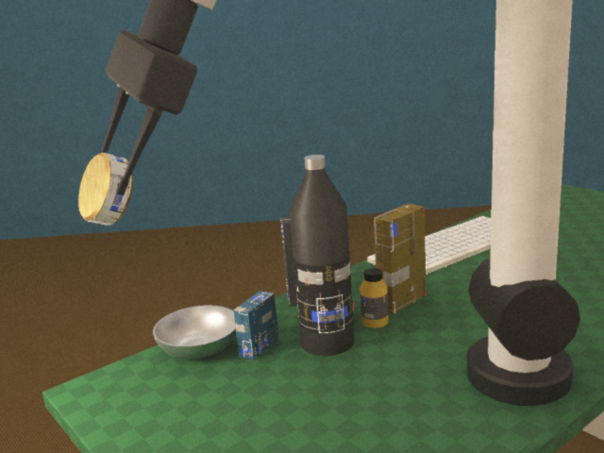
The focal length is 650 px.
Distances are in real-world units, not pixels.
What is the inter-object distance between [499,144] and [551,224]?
0.120m

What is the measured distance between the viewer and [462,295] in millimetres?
1187

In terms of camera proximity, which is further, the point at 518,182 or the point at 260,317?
the point at 260,317

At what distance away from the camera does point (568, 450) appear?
2.068 meters

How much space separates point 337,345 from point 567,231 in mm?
708

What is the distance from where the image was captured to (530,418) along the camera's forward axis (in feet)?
2.755

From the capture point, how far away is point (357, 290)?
124.3cm

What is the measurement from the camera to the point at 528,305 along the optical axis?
824 millimetres

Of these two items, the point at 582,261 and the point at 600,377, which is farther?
the point at 582,261

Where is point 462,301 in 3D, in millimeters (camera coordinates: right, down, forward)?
(289, 135, 1165)

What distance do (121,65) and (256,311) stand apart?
17.29 inches

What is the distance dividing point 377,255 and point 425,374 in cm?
24.4

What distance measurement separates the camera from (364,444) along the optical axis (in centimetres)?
81.5

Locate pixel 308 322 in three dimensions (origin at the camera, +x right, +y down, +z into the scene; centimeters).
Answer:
(1.0, 15.0, 101.4)

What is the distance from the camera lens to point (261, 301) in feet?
3.389

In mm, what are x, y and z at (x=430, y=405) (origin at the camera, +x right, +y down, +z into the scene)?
(175, 243, 882)

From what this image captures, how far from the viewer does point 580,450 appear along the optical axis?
206.4 cm

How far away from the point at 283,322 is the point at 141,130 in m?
0.516

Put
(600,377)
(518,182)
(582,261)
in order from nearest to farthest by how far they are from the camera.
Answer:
(518,182)
(600,377)
(582,261)

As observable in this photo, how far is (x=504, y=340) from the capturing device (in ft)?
2.749

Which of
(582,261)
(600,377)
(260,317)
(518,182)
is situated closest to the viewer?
(518,182)

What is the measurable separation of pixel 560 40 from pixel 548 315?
34.0cm

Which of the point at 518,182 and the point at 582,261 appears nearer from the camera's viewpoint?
the point at 518,182
